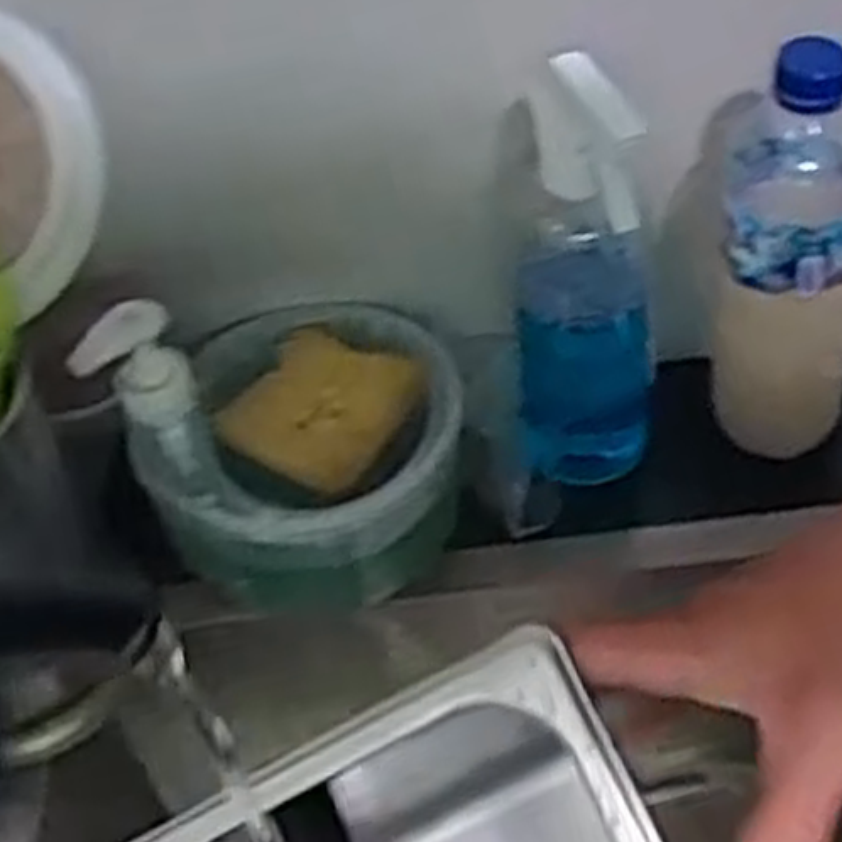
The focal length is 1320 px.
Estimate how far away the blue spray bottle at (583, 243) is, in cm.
60.1
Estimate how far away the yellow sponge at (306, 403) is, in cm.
63.3
